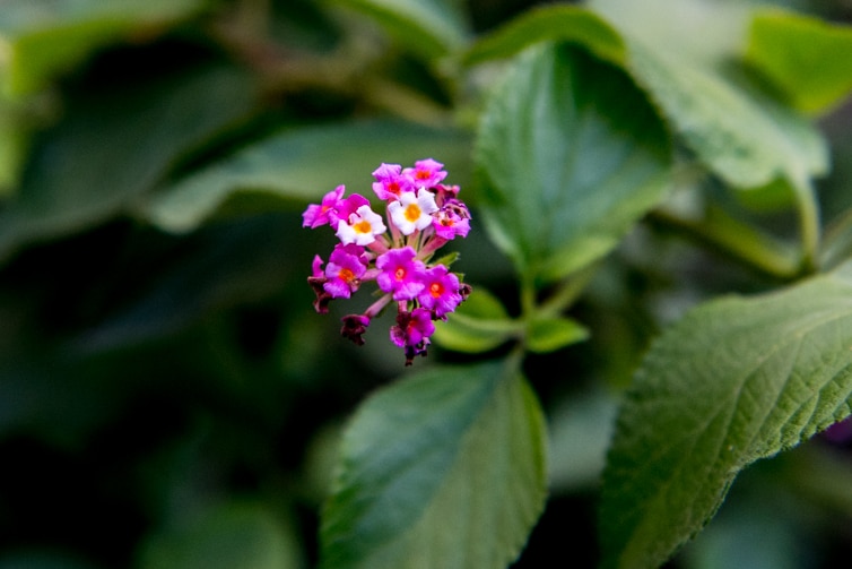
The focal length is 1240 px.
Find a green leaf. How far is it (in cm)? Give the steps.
Location: (306, 167)
Endpoints: (141, 204), (464, 134)
Size in pixels = √((464 - 141)² + (204 - 134)²) = 330 px
Real size ≈ 6.0 cm
Distance from the camera = focal length · real size / size in pixels = 1240 · 6.0 / 330 = 22.5 cm
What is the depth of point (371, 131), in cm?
23.4
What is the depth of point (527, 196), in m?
0.195
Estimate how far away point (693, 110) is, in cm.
19.6
